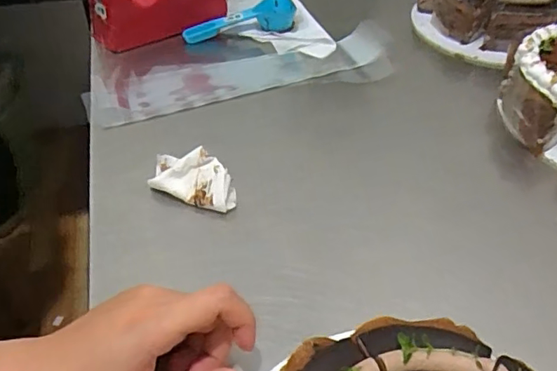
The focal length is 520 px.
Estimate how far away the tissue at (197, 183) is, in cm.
42.3
